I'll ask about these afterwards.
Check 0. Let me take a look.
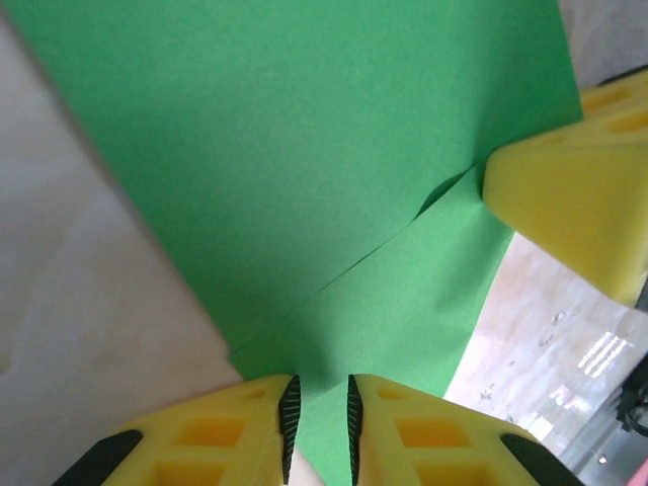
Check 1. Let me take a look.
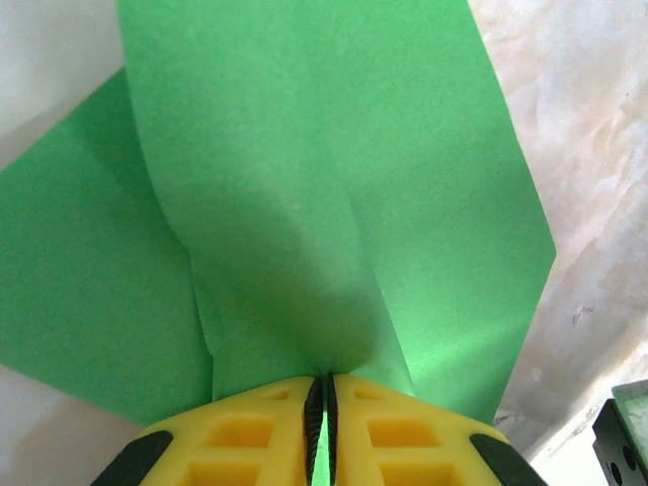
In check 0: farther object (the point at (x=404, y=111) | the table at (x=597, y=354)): table at (x=597, y=354)
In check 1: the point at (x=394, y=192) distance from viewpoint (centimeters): 8.9
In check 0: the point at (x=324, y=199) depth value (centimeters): 7.9
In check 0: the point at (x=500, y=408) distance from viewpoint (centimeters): 17.1
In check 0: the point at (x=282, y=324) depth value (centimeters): 8.5
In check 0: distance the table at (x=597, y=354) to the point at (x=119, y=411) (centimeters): 24.6
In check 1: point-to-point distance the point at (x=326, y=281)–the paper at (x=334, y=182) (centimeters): 2.1
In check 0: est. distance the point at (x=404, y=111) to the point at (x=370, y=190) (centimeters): 1.7
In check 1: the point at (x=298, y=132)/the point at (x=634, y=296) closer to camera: point at (x=298, y=132)
